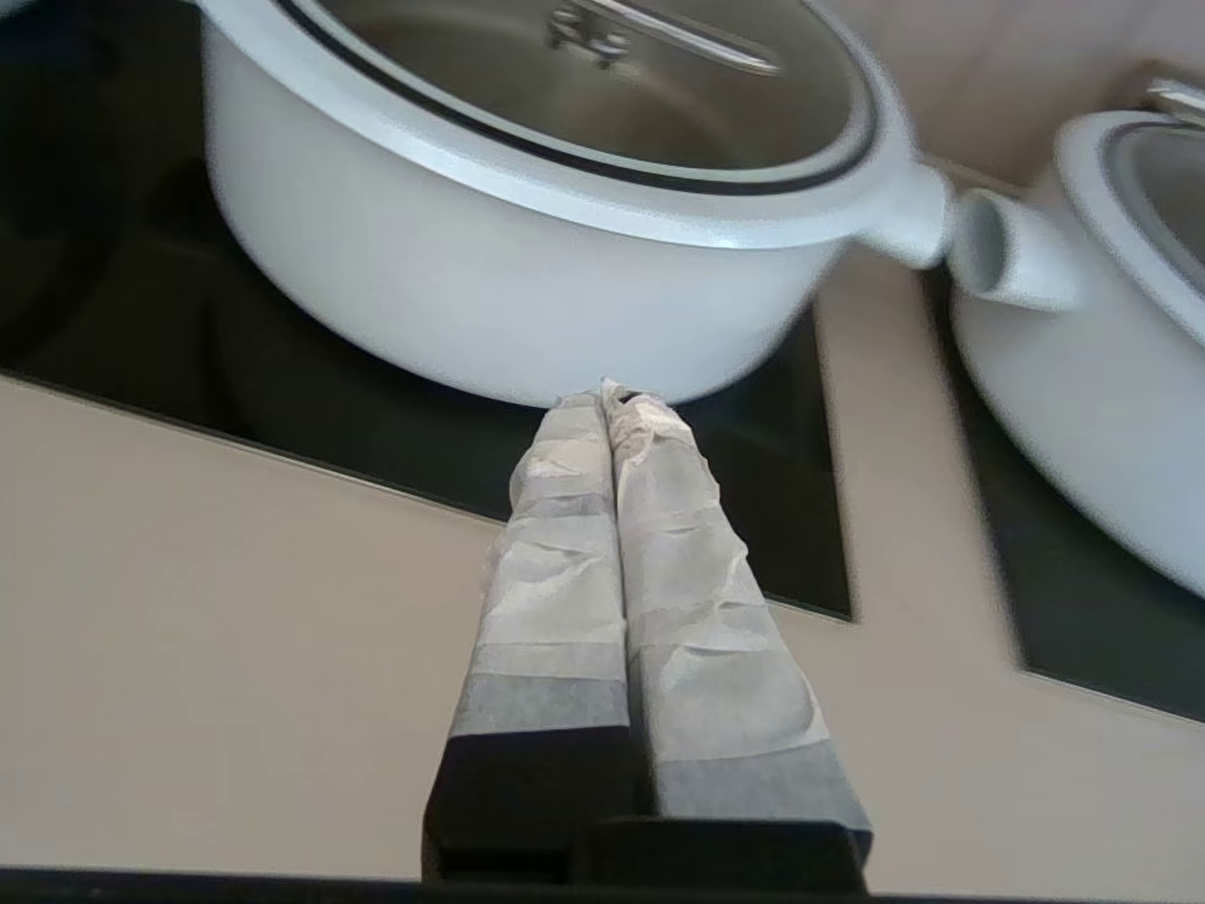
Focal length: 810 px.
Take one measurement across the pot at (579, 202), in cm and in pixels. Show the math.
Real size: about 34.7 cm
Edge pixels: (220, 202), (947, 202)
Apparent size = 947 - 220 = 727 px
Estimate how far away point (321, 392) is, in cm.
34.2
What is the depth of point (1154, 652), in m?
0.370
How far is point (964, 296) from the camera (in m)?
0.474
